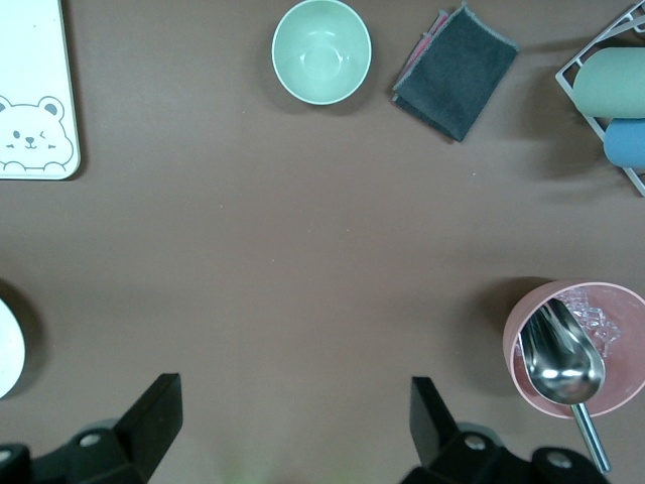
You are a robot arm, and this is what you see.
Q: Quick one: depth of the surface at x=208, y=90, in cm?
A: 52.5 cm
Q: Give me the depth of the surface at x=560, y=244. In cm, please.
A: 56.6 cm
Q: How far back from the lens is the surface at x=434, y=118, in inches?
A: 20.2 in
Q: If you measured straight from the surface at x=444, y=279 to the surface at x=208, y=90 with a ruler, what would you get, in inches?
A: 16.9 in
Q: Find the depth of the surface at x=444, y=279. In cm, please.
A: 57.8 cm
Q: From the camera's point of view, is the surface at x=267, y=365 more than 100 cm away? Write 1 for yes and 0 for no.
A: 0
